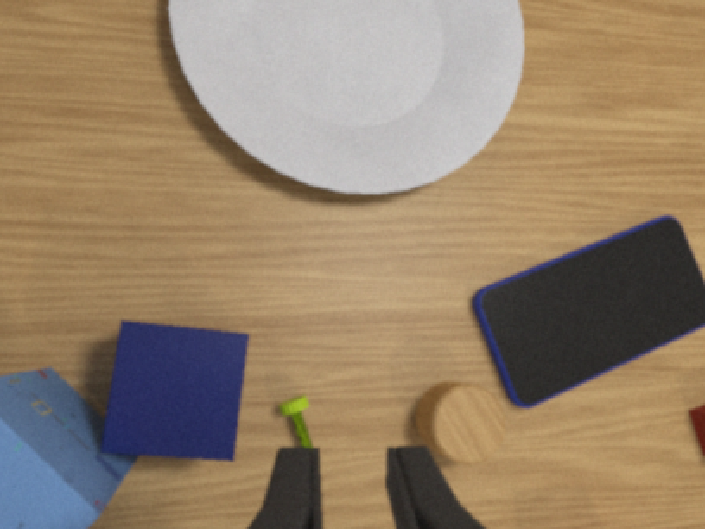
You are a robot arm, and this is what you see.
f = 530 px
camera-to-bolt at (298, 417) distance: 0.26 metres.
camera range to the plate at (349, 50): 0.30 metres.
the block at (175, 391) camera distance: 0.21 metres.
